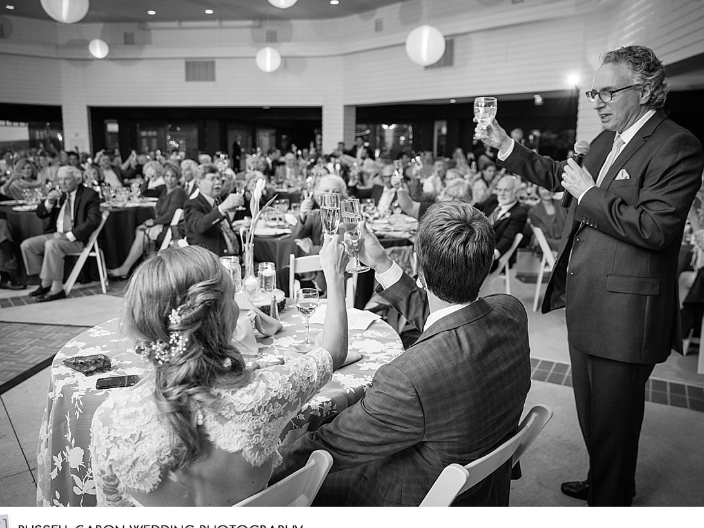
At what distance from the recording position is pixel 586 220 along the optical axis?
84.1 inches

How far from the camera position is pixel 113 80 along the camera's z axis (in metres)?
15.8

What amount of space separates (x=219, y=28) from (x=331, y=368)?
15013 mm

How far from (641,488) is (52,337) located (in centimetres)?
421

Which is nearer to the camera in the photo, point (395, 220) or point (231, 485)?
point (231, 485)

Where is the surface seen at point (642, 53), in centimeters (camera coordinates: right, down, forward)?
(104, -75, 210)

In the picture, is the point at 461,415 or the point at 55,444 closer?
the point at 461,415

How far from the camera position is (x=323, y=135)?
15463 millimetres

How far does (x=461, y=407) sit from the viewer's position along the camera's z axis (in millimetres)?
1408

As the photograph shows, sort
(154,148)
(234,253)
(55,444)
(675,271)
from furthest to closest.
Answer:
(154,148) > (234,253) > (675,271) > (55,444)

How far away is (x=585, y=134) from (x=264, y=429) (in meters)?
10.3

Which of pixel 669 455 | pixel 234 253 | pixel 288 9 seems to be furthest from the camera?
pixel 288 9

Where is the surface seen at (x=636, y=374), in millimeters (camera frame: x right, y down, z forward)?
(1088, 424, 2237)

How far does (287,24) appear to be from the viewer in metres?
14.5

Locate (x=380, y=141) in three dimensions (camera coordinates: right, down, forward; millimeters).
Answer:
(826, -3509, 17007)

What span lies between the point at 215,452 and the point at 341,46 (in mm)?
14074

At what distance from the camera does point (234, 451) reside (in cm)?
133

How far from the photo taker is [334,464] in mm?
1521

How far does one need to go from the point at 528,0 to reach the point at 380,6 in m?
3.67

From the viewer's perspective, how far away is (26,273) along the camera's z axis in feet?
21.0

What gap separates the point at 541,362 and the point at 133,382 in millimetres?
3191

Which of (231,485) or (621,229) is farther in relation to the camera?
(621,229)

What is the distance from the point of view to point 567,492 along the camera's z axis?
2607 millimetres
